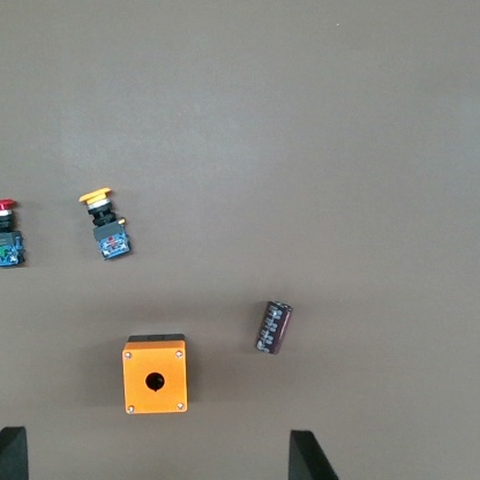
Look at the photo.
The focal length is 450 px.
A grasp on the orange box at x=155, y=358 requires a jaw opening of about seven centimetres.
